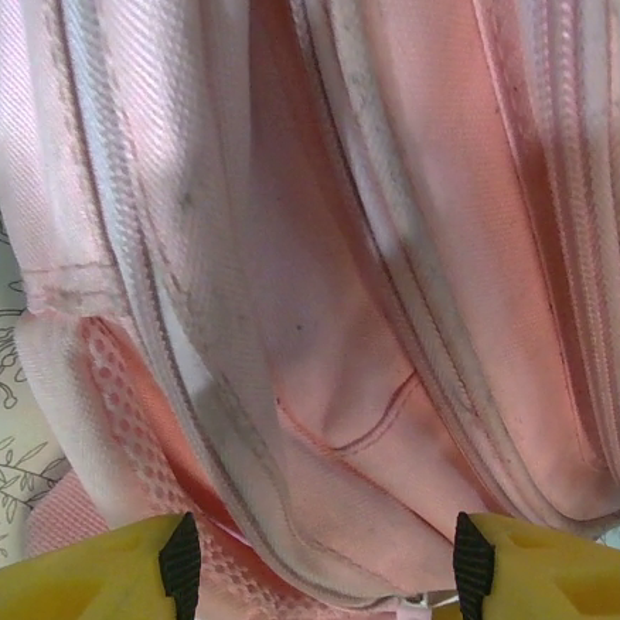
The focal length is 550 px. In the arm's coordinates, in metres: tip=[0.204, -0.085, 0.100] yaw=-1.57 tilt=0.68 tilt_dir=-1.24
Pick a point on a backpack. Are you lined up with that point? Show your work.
Backpack: pixel (384, 266)
Spot straight below the gripper: (263, 490)
Gap right in the picture: about 0.027 m
Gap up in the picture: about 0.043 m
Picture right, in the arm's axes = (cos(yaw), sin(yaw)) = (cos(-1.57), sin(-1.57)) = (0.001, -1.000)
Picture up, in the arm's axes = (-sin(yaw), cos(yaw)) = (1.000, 0.001)
Move = gap right * picture right + gap up * picture up = 0.027 * (0.001, -1.000) + 0.043 * (1.000, 0.001) = (0.043, -0.027) m
Goal = tip + move = (0.204, -0.085) + (0.043, -0.027) = (0.247, -0.112) m
Distance to move = sqrt(0.043^2 + (-0.027)^2) = 0.051 m
Lined up (within 0.02 m)? 0.051 >= 0.02, so no
